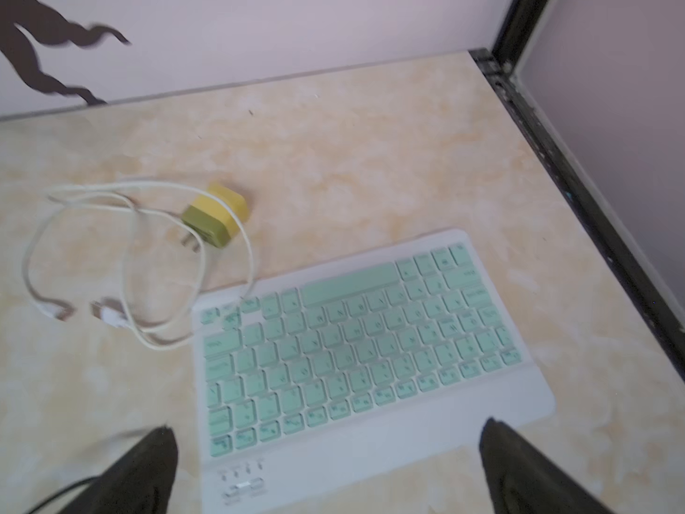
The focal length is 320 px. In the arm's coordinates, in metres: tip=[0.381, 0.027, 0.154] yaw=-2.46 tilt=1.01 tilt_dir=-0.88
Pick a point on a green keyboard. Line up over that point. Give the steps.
Green keyboard: at (354, 352)
Spot straight below the gripper: (333, 456)
Gap right in the picture ≈ 0.018 m
Gap up in the picture ≈ 0.067 m
Picture right, in the arm's axes = (cos(yaw), sin(yaw)) = (cos(-2.46), sin(-2.46)) = (-0.777, -0.630)
Picture up, in the arm's axes = (-sin(yaw), cos(yaw)) = (0.630, -0.777)
Move = gap right × picture right + gap up × picture up = 0.018 × (-0.777, -0.630) + 0.067 × (0.630, -0.777) = (0.028, -0.063) m
Target = tip + move = (0.381, 0.027) + (0.028, -0.063) = (0.409, -0.036) m
Distance to move = √(0.028² + (-0.063)²) = 0.069 m
Lined up to begin with (within 0.02 m)? 0.069 ≥ 0.02, so no
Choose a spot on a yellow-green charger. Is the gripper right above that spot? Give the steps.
Yellow-green charger: at (216, 220)
Spot straight below the gripper: (333, 456)
Gap right in the picture ≈ -0.103 m
Gap up in the picture ≈ 0.168 m
Picture right, in the arm's axes = (cos(yaw), sin(yaw)) = (cos(-2.46), sin(-2.46)) = (-0.777, -0.630)
Picture up, in the arm's axes = (-sin(yaw), cos(yaw)) = (0.630, -0.777)
Move = gap right × picture right + gap up × picture up = -0.103 × (-0.777, -0.630) + 0.168 × (0.630, -0.777) = (0.186, -0.066) m
Target = tip + move = (0.381, 0.027) + (0.186, -0.066) = (0.567, -0.039) m
Distance to move = √(0.186² + (-0.066)²) = 0.197 m
Lined up (within 0.02 m)? 0.197 ≥ 0.02, so no
